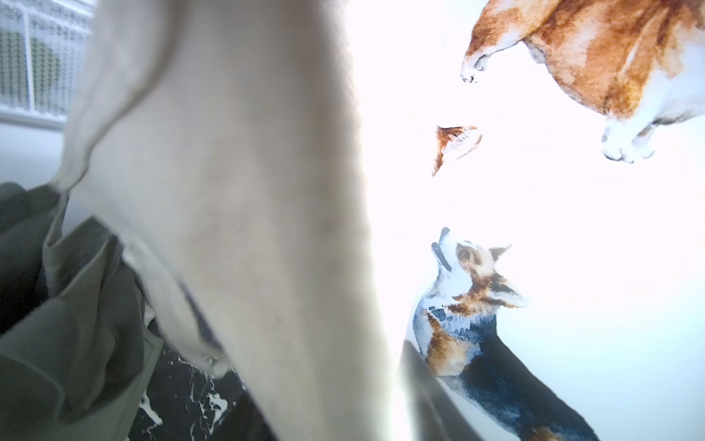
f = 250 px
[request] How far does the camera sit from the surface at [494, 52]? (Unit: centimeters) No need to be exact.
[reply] Approximately 44 centimeters.
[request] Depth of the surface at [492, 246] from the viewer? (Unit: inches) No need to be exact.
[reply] About 17 inches.
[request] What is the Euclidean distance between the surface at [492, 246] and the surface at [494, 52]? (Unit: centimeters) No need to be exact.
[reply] ~32 centimeters
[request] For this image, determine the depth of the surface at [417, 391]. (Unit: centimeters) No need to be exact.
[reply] Estimated at 7 centimeters.
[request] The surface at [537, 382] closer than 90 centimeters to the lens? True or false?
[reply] True.
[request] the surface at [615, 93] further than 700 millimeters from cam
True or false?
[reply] False.
